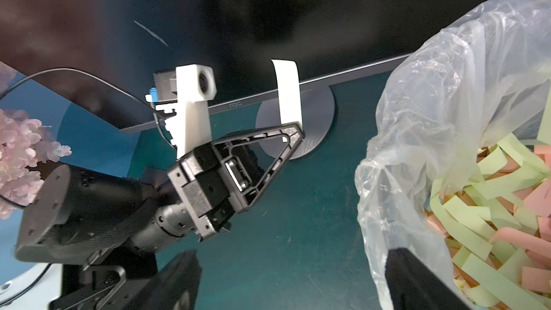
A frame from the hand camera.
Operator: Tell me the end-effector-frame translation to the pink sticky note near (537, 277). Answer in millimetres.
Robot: 229 mm to the right, 122 mm down and 79 mm forward
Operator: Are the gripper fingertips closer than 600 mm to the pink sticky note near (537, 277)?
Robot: yes
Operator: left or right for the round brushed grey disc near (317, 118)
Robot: right
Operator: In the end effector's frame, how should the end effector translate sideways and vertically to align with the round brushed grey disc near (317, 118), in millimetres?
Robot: 61 mm to the right and 115 mm down
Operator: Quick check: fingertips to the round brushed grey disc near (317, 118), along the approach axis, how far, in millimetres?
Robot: about 407 mm
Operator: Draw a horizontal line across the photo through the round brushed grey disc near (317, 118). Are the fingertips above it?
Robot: no
